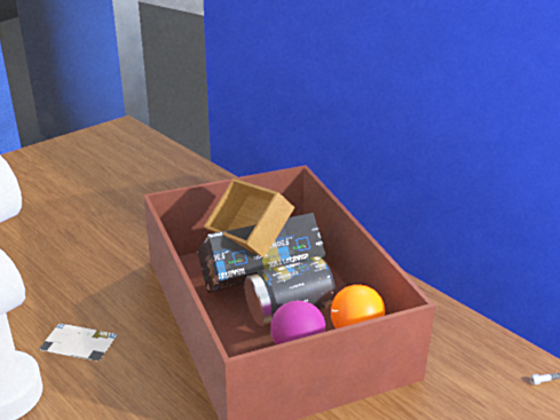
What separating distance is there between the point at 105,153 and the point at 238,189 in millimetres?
498

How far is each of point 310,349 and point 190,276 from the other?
0.337 meters

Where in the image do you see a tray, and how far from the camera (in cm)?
[247,212], 103.9 cm

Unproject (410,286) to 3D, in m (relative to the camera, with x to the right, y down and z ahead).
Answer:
(0.160, 0.094, 0.889)

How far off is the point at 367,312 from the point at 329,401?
4.51 inches

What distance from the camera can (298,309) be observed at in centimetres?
86.1

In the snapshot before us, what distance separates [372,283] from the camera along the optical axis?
0.989 metres

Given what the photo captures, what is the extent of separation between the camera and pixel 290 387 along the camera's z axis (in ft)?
2.706

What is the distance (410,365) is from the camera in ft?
2.916

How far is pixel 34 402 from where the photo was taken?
870 millimetres

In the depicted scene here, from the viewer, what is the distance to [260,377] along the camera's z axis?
79.8 centimetres

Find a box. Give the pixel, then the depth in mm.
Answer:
(241, 262), 983 mm

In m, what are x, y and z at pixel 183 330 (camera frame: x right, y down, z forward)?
(-0.128, 0.160, 0.967)

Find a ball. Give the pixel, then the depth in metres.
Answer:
(296, 322), 0.851 metres

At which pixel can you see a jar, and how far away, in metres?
(290, 287), 0.914 metres

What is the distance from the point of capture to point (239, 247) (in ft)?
3.244

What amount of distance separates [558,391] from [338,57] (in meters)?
0.744

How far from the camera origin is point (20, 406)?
33.43 inches
